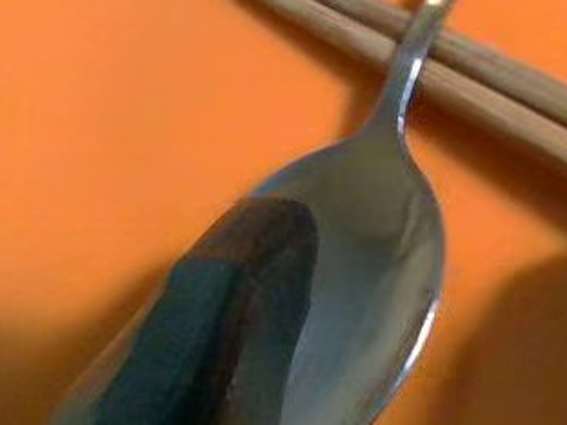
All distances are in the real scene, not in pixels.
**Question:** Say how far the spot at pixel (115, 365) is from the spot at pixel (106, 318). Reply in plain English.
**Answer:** The distance of the spot at pixel (115, 365) from the spot at pixel (106, 318) is about 5.5 centimeters.

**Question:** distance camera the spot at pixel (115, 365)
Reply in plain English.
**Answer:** The spot at pixel (115, 365) appears at a camera distance of 6.9 centimeters.

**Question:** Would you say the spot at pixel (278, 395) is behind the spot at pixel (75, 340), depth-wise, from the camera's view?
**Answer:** No

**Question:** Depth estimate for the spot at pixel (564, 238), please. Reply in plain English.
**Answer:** In this image, the depth of the spot at pixel (564, 238) is roughly 10.6 centimeters.

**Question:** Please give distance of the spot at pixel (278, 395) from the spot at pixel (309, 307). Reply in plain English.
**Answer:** A straight line from the spot at pixel (278, 395) to the spot at pixel (309, 307) would be 2.1 centimeters long.

